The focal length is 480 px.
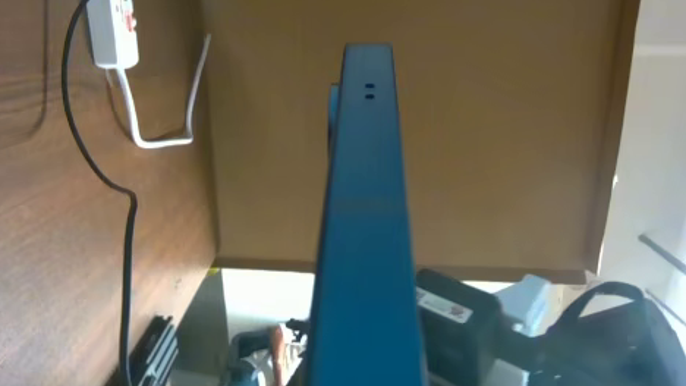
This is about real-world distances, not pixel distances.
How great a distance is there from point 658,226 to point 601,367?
288.1 cm

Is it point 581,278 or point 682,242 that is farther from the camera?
point 682,242

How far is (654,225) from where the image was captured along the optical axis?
2.593m

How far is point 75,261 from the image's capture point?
0.468m

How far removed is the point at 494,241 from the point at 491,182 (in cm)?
12.6

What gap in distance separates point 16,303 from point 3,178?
3.87 inches

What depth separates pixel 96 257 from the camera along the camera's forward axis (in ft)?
1.655

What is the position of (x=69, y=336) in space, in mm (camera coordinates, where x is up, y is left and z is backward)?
(-134, 254, -457)

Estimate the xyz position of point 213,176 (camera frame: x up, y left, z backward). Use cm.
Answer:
(3.1, 24.9, -93.5)

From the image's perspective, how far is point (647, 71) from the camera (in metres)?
2.307

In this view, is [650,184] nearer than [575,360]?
No

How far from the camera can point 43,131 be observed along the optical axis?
16.43 inches

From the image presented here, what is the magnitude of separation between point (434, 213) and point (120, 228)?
57.9cm

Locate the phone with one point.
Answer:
(370, 231)

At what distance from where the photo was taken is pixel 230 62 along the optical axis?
34.20 inches

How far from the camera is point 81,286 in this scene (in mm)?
476

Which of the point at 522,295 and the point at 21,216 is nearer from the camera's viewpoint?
the point at 522,295

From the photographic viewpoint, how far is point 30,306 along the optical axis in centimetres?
40.1
